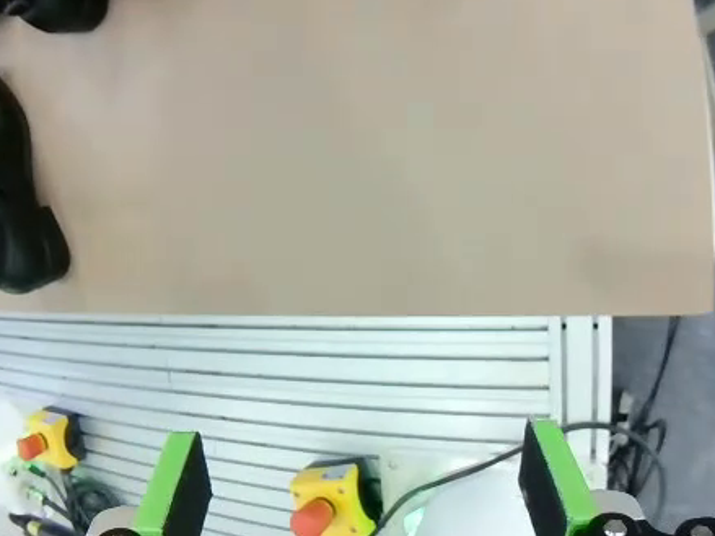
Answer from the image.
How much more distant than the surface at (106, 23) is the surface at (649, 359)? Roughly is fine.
Approx. 667 mm.

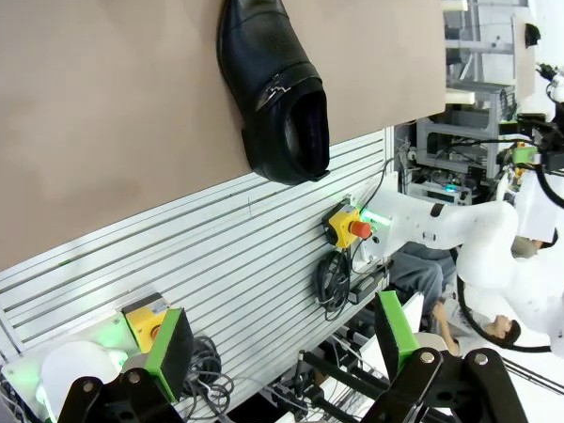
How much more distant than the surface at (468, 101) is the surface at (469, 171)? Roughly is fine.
Approx. 1357 mm.

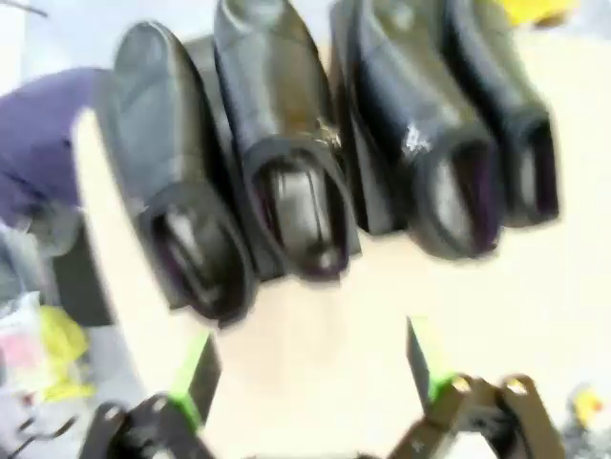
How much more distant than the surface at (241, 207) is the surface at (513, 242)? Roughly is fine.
Approx. 114 mm.

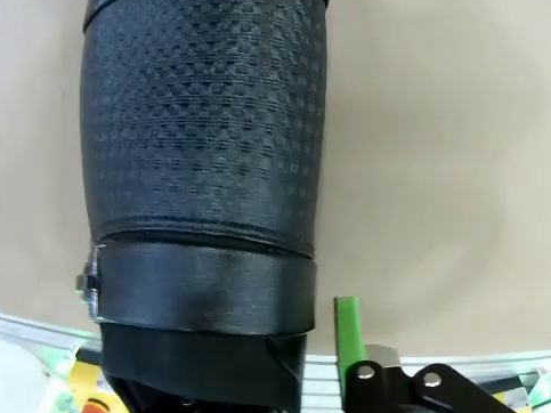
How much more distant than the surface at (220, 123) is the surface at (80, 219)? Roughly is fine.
Approx. 89 mm.

